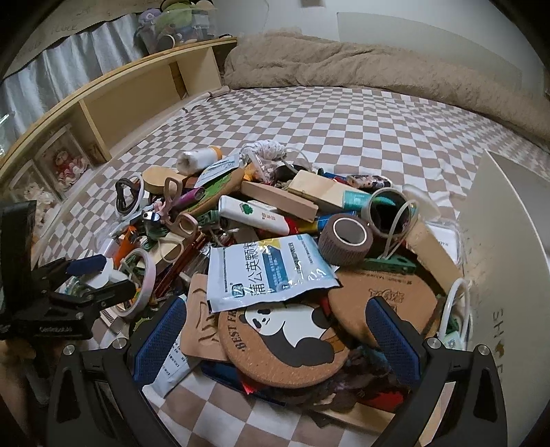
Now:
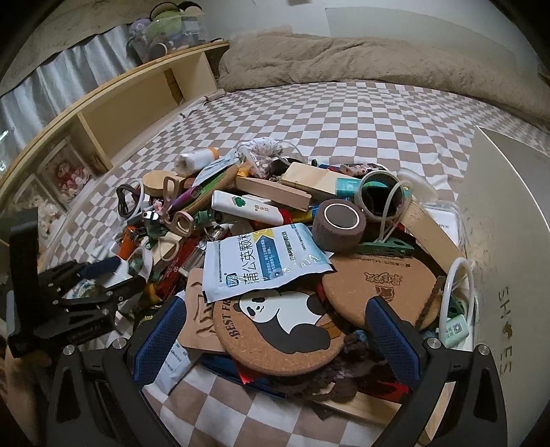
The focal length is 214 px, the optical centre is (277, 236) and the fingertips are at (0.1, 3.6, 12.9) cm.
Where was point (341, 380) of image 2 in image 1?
[341, 391]
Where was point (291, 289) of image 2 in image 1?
[296, 301]
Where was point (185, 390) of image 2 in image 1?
[183, 395]
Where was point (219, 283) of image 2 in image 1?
[224, 293]
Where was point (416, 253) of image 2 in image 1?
[417, 270]
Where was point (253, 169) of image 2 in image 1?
[258, 172]
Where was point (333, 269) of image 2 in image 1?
[339, 284]
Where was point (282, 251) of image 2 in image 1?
[289, 263]
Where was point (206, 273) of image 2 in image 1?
[210, 281]
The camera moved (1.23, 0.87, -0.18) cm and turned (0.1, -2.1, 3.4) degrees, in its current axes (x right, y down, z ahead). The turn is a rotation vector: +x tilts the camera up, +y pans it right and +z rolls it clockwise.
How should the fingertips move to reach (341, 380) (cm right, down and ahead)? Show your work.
In image 1: (341, 391)
Lens distortion: too large to triangulate
Depth by eye ≈ 11.4 cm
Right of the camera ≈ 4.3 cm
Down from the camera ≈ 9.6 cm
Offset = (right, down, depth) - fingertips = (4.3, 9.6, 11.4) - (0.1, 3.6, 12.9) = (4.2, 6.0, -1.5) cm
Between the fingers? no
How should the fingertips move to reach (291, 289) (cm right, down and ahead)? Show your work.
In image 1: (296, 301)
Lens distortion: small
Corrected for the turn = (296, 301) rotated by (-0.1, 2.1, -3.4) degrees = (308, 300)
Shift in x = 308 - 291 = 17 px
Pixels from centre = 308 - 277 = 31 px
Depth = (focal length * move right - pixels from centre * move ahead) / shift = (214 * 1.23 - 31 * (-0.18)) / 17 = (263.22 - (-5.58)) / 17 = 268.8 / 17 = 15.8 cm
Right of the camera = (x - centre x) * depth / focal length = (291 - 277) * 15.8 / 214 = 1.0 cm
Down from the camera = (y - centre y) * depth / focal length = (289 - 236) * 15.8 / 214 = 3.9 cm
Offset = (right, down, depth) - fingertips = (1.0, 3.9, 15.8) - (0.1, 3.6, 12.9) = (0.9, 0.3, 2.9) cm
Between the fingers? no
